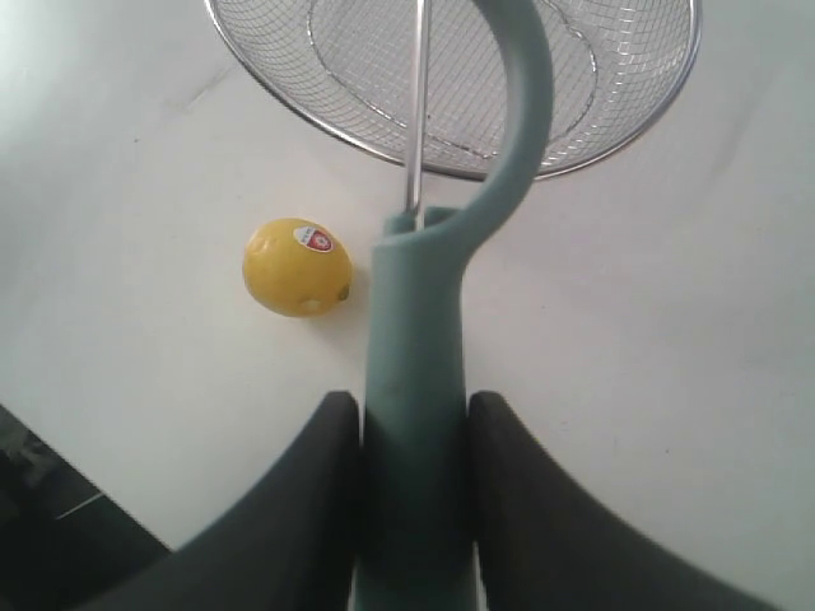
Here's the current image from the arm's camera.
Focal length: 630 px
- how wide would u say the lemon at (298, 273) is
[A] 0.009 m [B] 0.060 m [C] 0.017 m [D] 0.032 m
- B
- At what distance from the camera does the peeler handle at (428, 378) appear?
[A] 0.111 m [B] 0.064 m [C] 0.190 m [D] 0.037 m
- A
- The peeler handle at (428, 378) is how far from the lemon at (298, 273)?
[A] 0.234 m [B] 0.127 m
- A
